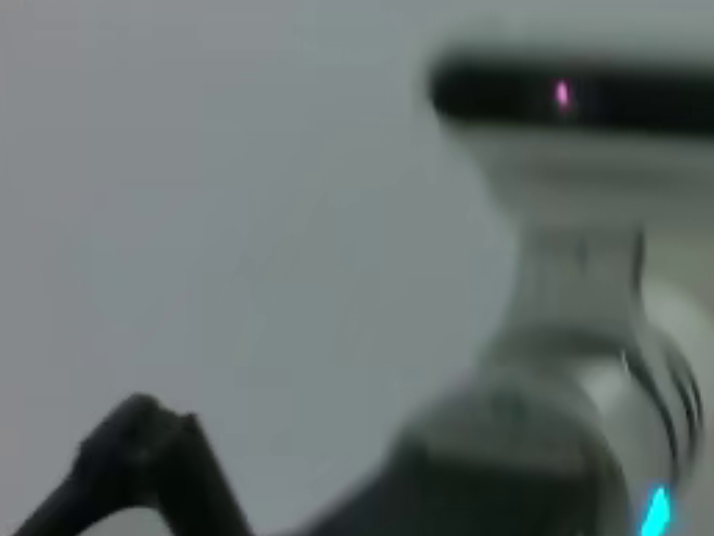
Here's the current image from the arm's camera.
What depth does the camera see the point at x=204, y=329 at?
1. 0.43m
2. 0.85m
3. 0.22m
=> 2. 0.85m
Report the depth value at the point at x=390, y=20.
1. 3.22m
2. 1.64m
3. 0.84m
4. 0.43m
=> 3. 0.84m
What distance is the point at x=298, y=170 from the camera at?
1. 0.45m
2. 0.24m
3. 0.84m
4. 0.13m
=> 3. 0.84m
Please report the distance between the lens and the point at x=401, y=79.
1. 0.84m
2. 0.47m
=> 1. 0.84m
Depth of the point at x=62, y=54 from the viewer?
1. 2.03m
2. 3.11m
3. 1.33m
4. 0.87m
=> 4. 0.87m
